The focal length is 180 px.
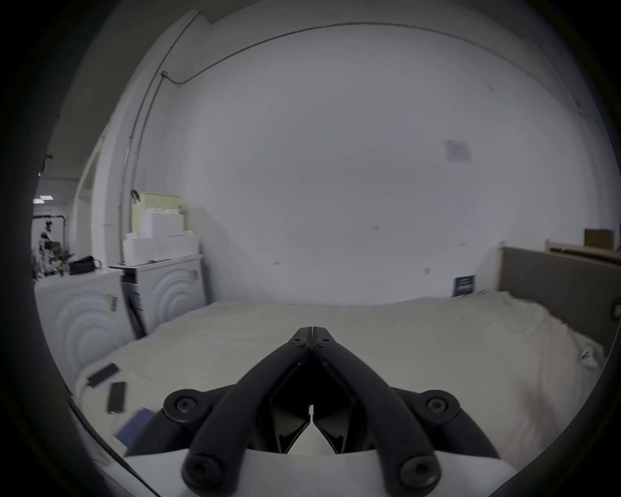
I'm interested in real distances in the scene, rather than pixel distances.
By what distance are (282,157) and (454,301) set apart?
1444 millimetres

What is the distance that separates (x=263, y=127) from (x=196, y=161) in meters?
0.716

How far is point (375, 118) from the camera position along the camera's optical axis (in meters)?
0.976

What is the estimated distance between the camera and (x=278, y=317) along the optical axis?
92.9 cm

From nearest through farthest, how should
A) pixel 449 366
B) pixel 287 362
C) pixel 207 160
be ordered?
pixel 287 362
pixel 449 366
pixel 207 160

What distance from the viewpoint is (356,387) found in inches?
2.16

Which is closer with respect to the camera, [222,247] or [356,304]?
[356,304]

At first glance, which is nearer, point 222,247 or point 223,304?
point 223,304

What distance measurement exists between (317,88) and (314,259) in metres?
1.274

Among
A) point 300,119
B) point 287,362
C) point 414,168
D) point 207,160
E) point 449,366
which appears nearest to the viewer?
point 287,362

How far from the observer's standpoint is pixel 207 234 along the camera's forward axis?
134.3 centimetres

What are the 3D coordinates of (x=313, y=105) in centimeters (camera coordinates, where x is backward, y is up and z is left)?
(-105.6, 102.7, -1.5)

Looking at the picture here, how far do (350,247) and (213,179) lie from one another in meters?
1.194

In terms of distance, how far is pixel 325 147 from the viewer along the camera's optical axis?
3.537 ft

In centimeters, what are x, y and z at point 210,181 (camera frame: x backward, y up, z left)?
(-130.1, 56.1, 82.7)

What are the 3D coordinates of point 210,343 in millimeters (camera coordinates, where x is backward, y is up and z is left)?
(-638, -401, 426)

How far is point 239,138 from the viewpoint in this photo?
3.973 feet

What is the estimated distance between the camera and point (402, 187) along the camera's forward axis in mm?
997

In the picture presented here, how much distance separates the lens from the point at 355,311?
37.46 inches

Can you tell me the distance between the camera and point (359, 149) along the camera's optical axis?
3.381 ft

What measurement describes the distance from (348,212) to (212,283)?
120.3 centimetres

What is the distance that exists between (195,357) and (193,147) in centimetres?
172.9

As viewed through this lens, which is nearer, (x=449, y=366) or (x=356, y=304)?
(x=449, y=366)
